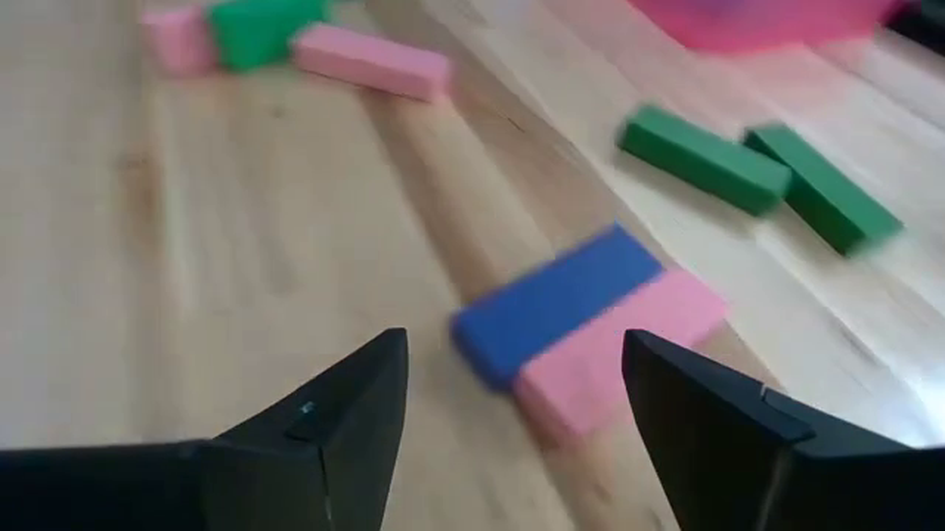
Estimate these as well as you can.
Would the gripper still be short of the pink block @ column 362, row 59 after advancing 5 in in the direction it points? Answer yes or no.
Yes
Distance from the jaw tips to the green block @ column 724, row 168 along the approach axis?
About 4.5 in
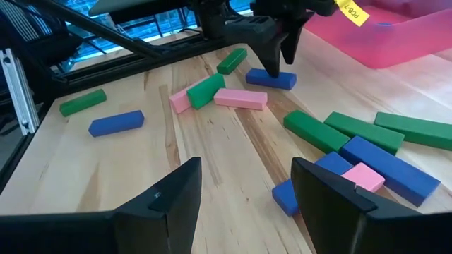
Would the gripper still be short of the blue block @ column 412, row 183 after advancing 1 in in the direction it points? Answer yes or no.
Yes
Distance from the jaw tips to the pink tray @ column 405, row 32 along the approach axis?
About 9.1 in
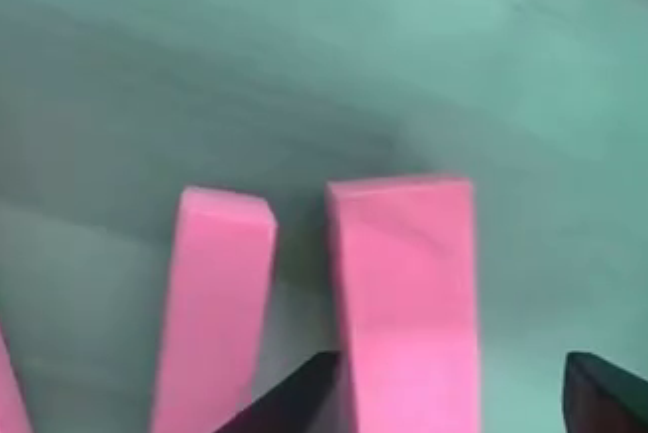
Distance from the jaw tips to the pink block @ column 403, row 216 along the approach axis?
About 0.6 in
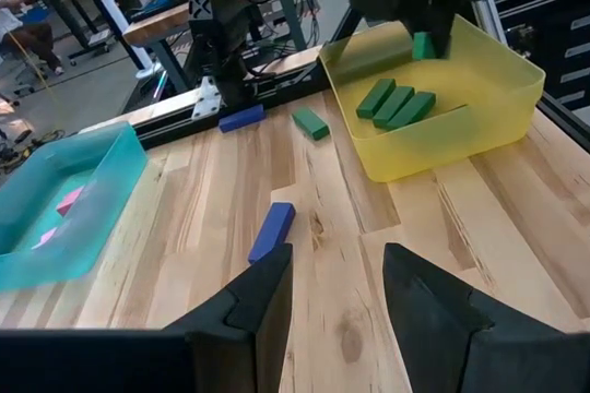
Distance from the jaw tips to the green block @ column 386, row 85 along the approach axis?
About 16.4 in
